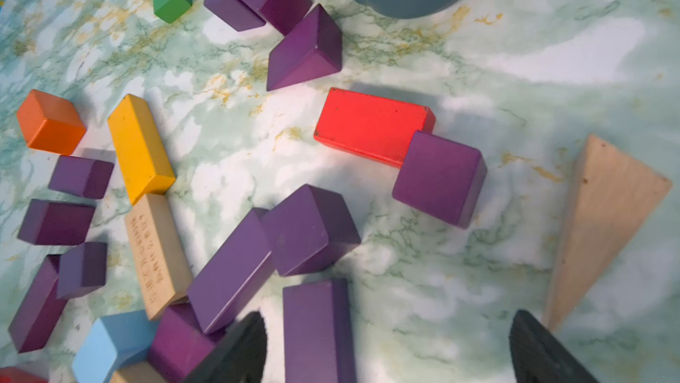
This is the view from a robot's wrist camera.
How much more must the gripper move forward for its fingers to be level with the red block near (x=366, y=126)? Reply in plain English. Ignoring sideways offset, the red block near (x=366, y=126) is ahead of the fingertips along the gripper's pointing direction by 8.4cm.
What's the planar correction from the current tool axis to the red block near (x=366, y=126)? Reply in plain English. The sideways and vertical offset from the gripper's axis to the red block near (x=366, y=126) is 0.7cm to the left and 2.8cm up.
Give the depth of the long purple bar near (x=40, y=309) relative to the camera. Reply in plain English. The depth at the long purple bar near (x=40, y=309) is 22.0cm.
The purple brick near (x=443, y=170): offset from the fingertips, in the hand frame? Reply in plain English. The three-part move needed to put the fingertips on the purple brick near (x=443, y=170) is 2.5cm to the right, 2.7cm up and 4.5cm forward.
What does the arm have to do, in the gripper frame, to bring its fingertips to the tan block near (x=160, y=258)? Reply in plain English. The hand-frame displacement from the fingertips to the tan block near (x=160, y=258) is 13.5cm to the left, 5.0cm down and 7.8cm forward.
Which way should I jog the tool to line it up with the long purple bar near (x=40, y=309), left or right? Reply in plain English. For alignment with the long purple bar near (x=40, y=309), the direction of travel is left.
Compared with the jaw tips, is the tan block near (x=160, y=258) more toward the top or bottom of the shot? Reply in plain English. The tan block near (x=160, y=258) is nearer the top of the shot than the jaw tips.
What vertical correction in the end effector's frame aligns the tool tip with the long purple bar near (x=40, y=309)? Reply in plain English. The TCP, moving up or down in the gripper's own frame to center on the long purple bar near (x=40, y=309), needs to go 10.3cm down.
